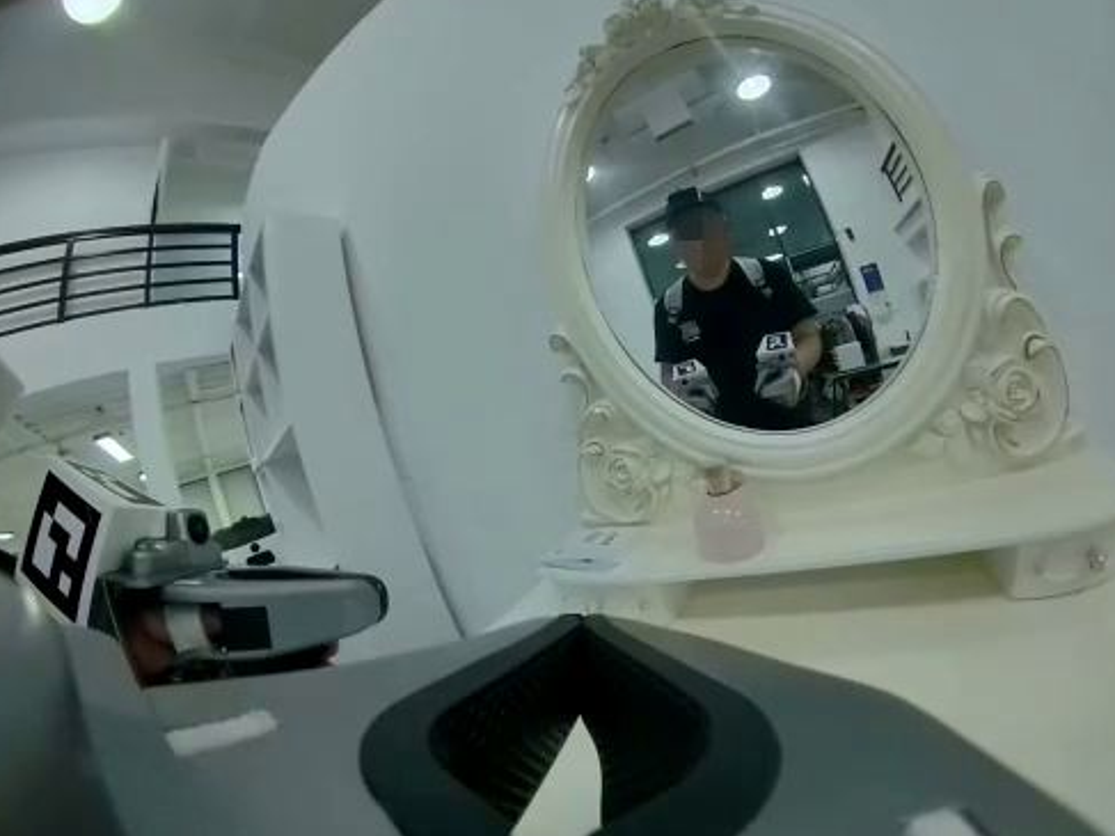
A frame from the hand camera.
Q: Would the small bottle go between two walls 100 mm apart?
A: yes
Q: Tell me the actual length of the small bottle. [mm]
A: 101 mm
